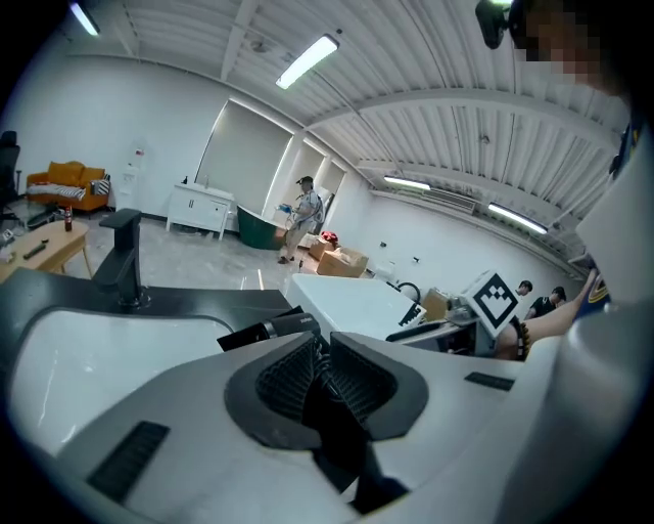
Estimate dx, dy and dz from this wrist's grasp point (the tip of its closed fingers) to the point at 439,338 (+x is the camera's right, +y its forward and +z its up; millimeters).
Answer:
(136, 43, -47)

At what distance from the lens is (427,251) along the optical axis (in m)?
3.864

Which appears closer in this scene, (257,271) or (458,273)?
(257,271)

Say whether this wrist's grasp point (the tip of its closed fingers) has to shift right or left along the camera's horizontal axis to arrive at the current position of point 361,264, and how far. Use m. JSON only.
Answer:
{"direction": "right", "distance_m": 0.756}

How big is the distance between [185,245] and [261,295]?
91.62 inches

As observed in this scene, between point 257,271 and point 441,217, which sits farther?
point 441,217

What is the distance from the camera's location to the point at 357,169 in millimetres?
4143

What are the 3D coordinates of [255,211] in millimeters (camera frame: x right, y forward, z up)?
(-1583, 3325, 1085)

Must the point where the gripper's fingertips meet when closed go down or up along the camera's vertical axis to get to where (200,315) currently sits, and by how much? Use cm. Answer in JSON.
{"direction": "down", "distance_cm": 7.4}

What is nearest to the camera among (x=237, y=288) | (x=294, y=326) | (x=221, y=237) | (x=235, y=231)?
(x=294, y=326)

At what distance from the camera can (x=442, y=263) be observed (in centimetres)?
353.8

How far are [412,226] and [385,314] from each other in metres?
4.008

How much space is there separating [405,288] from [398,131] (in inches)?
135.95

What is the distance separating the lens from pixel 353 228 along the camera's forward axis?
5.282 m

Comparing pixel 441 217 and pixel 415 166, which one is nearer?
pixel 415 166

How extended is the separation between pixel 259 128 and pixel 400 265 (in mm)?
5035

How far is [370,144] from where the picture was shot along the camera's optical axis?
9.510ft

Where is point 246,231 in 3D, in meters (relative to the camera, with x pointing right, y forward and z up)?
(-1.495, 2.772, 0.507)

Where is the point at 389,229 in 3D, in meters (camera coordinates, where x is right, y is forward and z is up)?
(2.117, 4.713, 0.916)

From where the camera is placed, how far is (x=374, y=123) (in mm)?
2151

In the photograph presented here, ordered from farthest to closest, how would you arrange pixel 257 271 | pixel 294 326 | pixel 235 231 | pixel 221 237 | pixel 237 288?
pixel 235 231, pixel 221 237, pixel 257 271, pixel 237 288, pixel 294 326

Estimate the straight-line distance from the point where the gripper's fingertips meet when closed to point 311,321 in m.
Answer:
0.212

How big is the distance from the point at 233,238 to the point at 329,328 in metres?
2.933

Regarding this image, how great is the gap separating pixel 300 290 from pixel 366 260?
2471 mm

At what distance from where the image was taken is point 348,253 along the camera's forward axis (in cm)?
316.2

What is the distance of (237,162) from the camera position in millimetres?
2581

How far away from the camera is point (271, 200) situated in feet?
11.043
